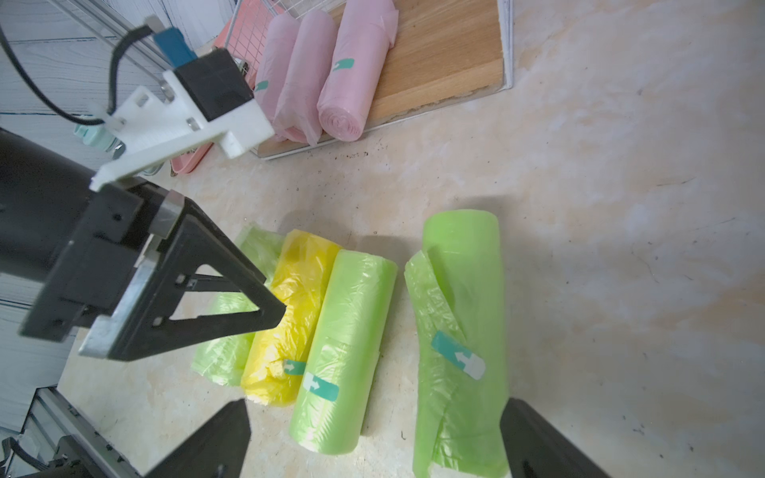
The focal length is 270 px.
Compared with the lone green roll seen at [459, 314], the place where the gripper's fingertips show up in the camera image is lower.
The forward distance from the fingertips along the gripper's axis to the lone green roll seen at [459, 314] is 0.054 m.
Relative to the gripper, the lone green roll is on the right.
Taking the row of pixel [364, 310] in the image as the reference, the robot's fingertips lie below it.
